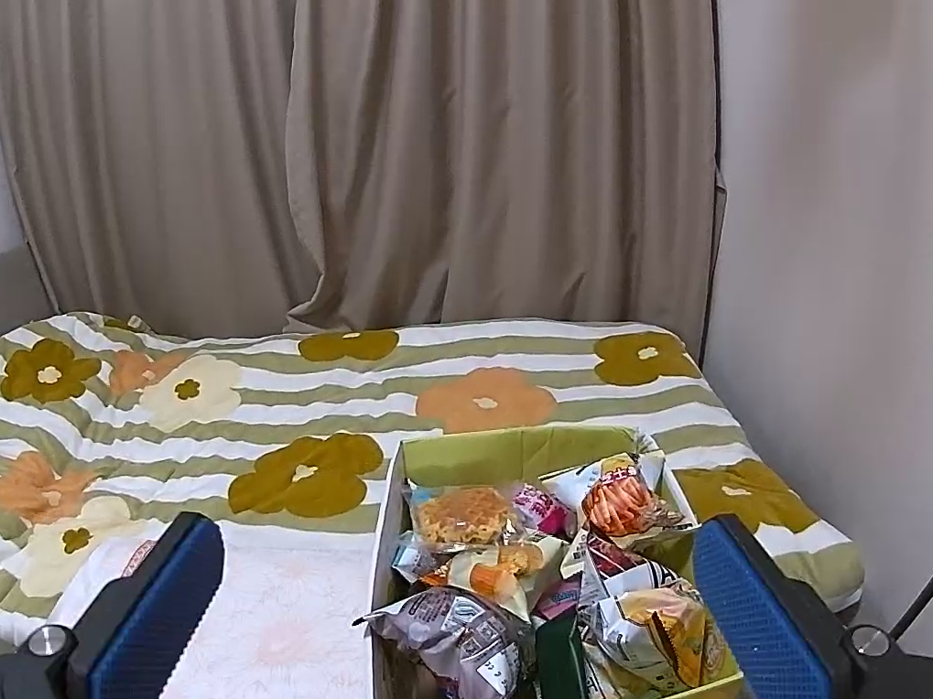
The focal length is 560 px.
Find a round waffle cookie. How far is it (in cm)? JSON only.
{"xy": [464, 513], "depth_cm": 44.2}
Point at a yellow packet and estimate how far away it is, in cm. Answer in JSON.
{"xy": [672, 635], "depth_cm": 28.8}
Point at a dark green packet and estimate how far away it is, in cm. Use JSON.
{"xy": [561, 667], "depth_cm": 32.7}
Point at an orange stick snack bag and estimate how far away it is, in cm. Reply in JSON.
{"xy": [623, 499], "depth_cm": 40.2}
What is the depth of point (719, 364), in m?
1.461
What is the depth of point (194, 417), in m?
1.177
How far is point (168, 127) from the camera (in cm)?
139.1
